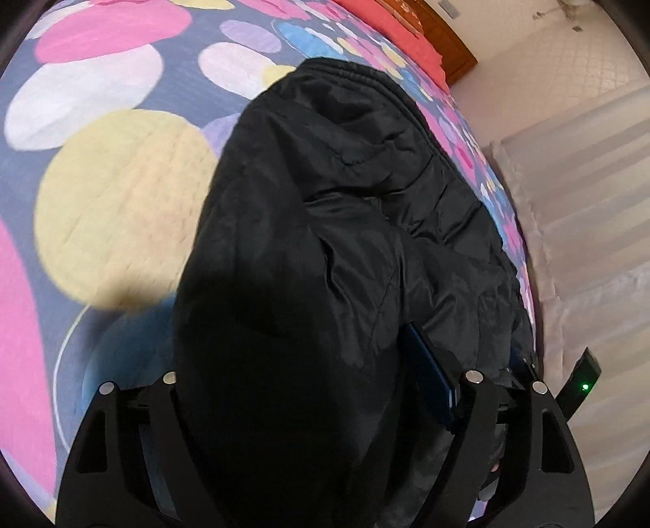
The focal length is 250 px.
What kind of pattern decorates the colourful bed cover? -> Petals and rounded shapes
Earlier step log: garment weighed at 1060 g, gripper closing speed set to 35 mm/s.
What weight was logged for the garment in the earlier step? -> 1060 g
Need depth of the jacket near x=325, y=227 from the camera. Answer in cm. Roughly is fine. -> 11 centimetres
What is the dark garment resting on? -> The dark garment is resting on a bed with a colourful patterned cover.
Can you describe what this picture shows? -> A gripper reaches towards a black jacket lying on a bed with a floral cover, with a pale curtain or fabric panel off to the right.
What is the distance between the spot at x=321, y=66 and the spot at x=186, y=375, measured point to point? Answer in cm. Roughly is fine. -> 18 centimetres
